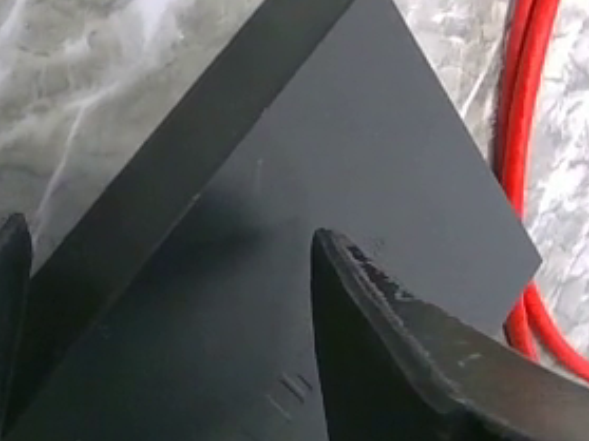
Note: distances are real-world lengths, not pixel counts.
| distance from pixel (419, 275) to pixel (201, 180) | 2.5 in |
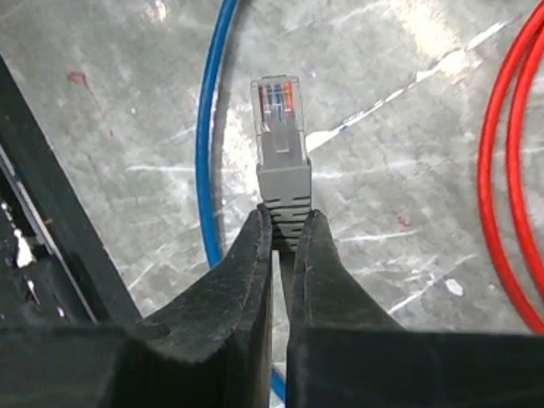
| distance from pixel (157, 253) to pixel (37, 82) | 4.2 in |
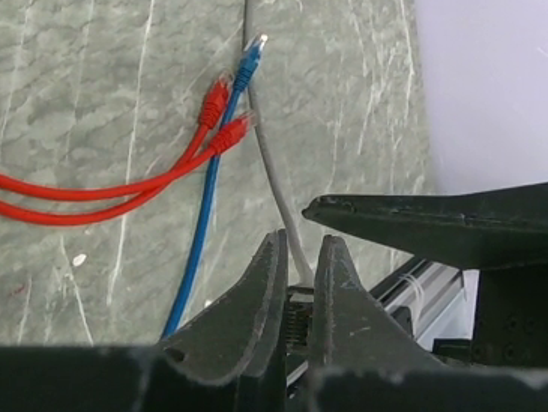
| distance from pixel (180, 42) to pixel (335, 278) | 12.3 in |
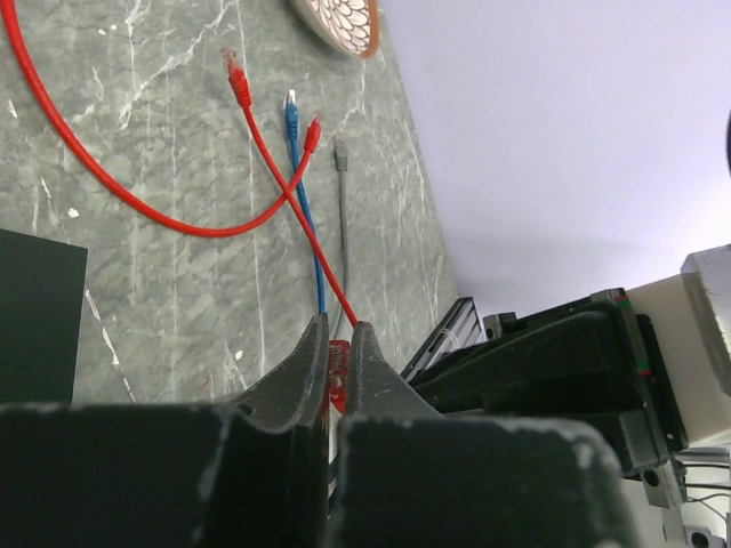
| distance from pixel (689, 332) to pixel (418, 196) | 22.0 in |
